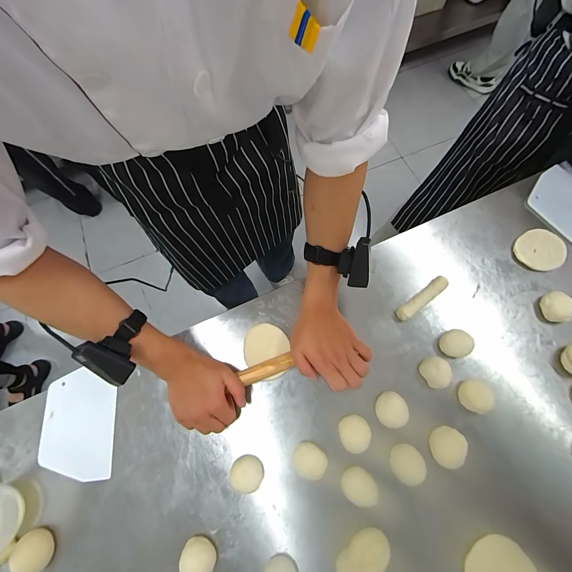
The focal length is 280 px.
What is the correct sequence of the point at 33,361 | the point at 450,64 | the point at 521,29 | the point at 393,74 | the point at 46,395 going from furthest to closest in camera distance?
the point at 450,64, the point at 521,29, the point at 33,361, the point at 46,395, the point at 393,74

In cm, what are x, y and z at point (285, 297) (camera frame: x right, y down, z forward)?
(0.0, 2.2, 53.7)

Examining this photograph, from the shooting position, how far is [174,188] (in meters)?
0.50

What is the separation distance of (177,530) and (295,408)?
248 millimetres

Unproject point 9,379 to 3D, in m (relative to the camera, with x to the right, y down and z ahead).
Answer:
(-1.070, 0.361, 1.099)

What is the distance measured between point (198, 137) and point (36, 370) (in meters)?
1.44

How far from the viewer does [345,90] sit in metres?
0.28

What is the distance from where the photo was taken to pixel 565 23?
0.59m

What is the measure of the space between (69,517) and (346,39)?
73.4 cm

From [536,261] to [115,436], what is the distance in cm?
81.7

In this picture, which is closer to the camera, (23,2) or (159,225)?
(23,2)

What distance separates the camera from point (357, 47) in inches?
9.71

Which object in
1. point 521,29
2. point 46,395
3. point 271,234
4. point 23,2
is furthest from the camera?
point 521,29

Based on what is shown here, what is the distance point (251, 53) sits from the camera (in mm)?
232

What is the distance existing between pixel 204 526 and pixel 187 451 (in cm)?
10.6

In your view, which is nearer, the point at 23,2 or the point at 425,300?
the point at 23,2

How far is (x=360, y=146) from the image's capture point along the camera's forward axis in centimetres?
32.3

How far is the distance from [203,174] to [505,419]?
654 mm

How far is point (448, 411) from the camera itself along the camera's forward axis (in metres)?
0.46

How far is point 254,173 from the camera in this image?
57.9 centimetres

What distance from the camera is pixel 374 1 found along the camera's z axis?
0.738 ft

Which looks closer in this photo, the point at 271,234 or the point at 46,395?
the point at 46,395

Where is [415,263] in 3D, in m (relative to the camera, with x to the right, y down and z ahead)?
(0.291, -0.051, 0.641)
